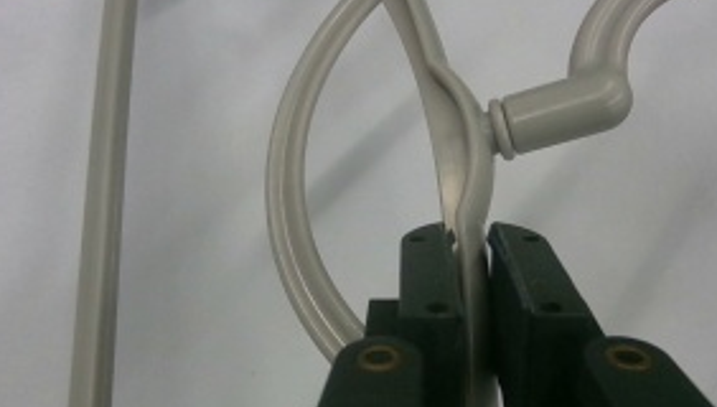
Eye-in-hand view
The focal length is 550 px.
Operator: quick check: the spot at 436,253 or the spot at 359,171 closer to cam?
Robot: the spot at 436,253
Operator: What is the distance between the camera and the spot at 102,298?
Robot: 7.1 in
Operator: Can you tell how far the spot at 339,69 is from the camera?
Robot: 8.8 in
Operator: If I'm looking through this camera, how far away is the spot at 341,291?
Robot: 7.7 in
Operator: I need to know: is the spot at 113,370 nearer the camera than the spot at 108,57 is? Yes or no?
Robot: yes
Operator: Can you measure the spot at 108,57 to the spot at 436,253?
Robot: 6.4 in
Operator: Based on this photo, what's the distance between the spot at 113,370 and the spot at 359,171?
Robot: 4.1 in
